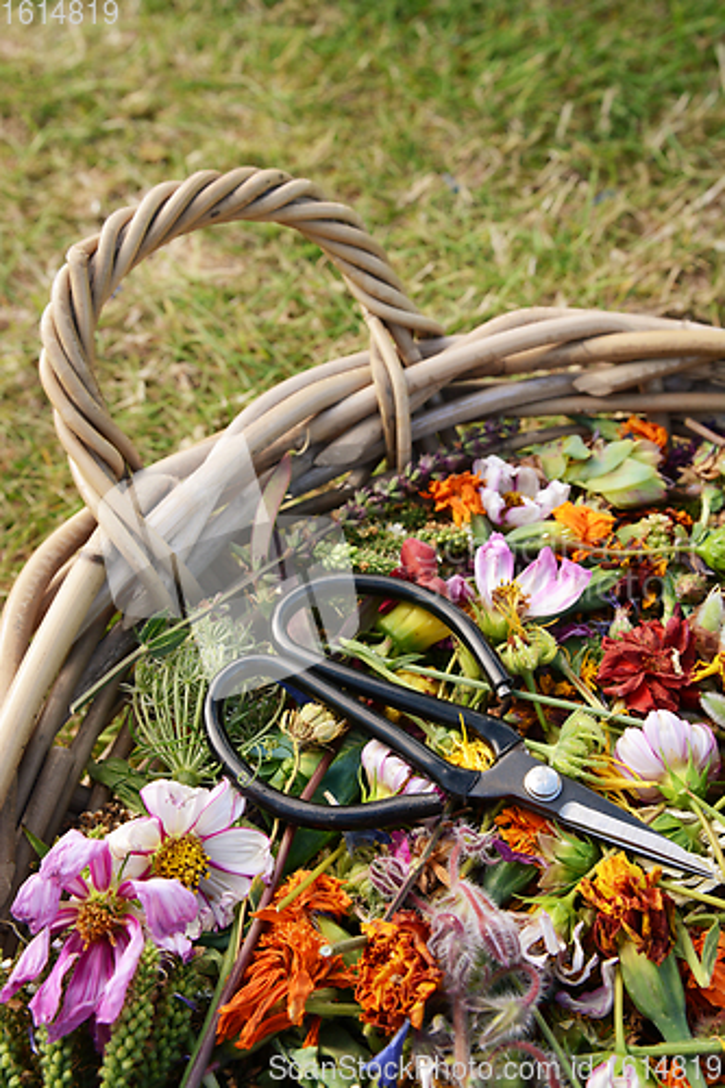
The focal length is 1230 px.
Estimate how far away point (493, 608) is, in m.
0.444
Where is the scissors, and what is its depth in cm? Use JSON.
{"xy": [427, 762], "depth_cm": 40.7}
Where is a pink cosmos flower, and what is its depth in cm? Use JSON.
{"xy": [197, 847], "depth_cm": 39.3}
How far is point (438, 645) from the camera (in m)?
0.463
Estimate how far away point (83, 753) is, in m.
0.423
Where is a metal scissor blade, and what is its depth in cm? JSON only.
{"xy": [580, 808], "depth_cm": 40.0}
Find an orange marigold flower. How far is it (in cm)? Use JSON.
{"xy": [281, 982], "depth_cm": 37.1}
